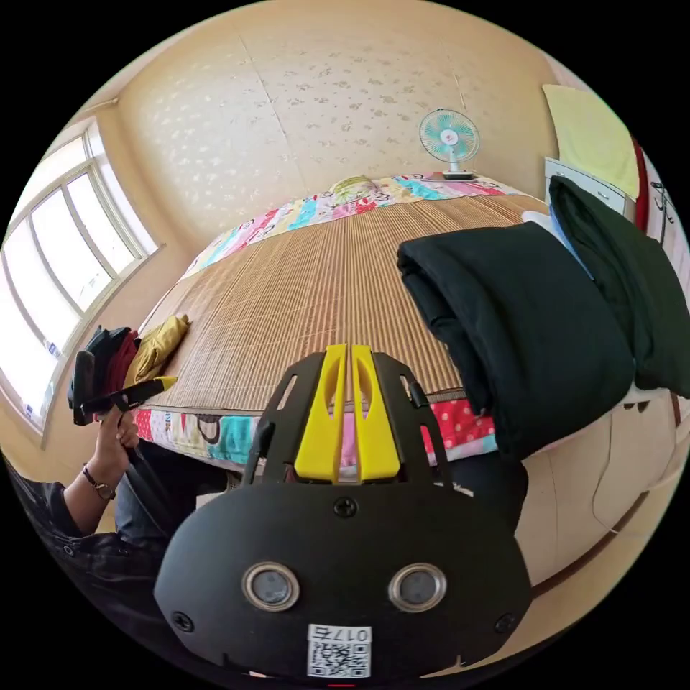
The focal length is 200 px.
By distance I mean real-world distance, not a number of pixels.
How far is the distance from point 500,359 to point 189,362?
2.096 ft

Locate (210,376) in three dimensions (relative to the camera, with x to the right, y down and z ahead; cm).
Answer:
(-29.6, 5.6, 38.2)

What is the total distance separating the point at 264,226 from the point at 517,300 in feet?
4.520

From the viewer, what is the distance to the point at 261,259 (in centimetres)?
70.0

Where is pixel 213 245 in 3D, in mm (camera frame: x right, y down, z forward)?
(-1096, -876, 1314)

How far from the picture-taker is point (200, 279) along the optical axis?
0.852 metres

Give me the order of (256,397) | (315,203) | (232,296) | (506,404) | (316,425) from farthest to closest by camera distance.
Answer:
(315,203)
(232,296)
(256,397)
(506,404)
(316,425)

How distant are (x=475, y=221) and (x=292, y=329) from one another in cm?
66.1

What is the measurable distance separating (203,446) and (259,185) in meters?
1.814

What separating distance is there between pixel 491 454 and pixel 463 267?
23.6 centimetres

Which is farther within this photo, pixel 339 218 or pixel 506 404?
pixel 339 218

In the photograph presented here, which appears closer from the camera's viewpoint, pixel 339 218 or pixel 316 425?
pixel 316 425

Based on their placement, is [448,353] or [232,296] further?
[232,296]

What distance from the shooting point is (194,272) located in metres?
0.997

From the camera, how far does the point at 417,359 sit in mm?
277

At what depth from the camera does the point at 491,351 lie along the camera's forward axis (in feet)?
0.531

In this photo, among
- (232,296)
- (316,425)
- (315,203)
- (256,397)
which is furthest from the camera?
(315,203)

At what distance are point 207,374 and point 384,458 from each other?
0.464 metres

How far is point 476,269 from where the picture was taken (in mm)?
192

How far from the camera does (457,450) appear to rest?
8.31 inches

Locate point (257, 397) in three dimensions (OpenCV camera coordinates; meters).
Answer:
(-0.148, 0.078, 0.315)

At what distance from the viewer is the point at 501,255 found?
18.4 centimetres

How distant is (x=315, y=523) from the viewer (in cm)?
4.0
